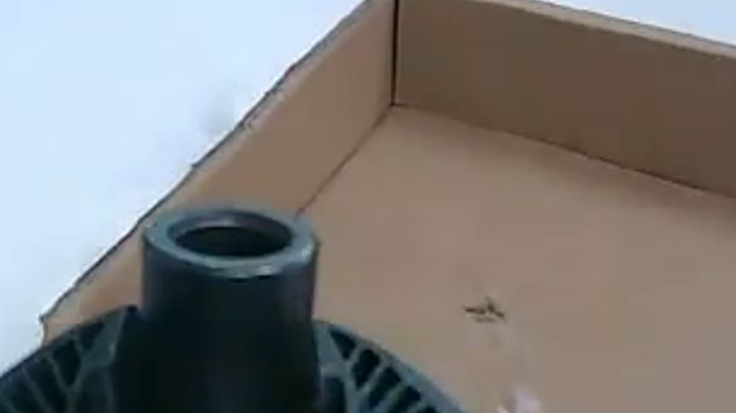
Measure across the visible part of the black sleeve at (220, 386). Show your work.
True size ~ 1.9 cm
Opposite edges: (146, 382), (320, 393)
Size in pixels = sqrt((320 - 146)**2 + (393 - 382)**2) = 174 px
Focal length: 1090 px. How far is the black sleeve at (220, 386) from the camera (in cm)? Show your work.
Distance from the camera = focal length * true size / size in pixels = 1090 * 1.9 / 174 = 11.9 cm
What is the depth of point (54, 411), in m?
0.109
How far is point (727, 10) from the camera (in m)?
0.330
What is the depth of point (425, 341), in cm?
24.3
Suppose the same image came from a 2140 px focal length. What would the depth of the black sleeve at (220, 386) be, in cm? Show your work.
Distance from the camera = focal length * true size / size in pixels = 2140 * 1.9 / 174 = 23.4 cm
